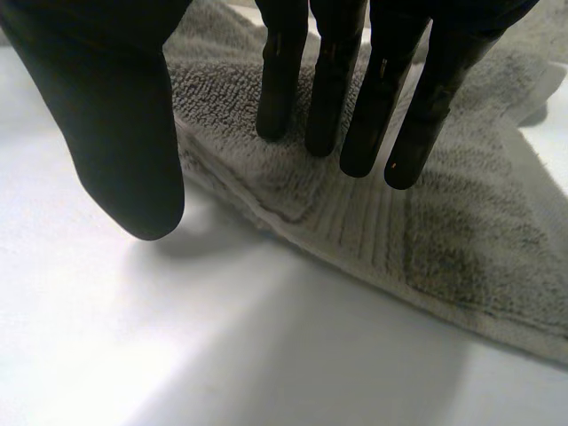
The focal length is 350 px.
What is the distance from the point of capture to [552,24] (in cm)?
50.6

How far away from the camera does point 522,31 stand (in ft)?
1.738
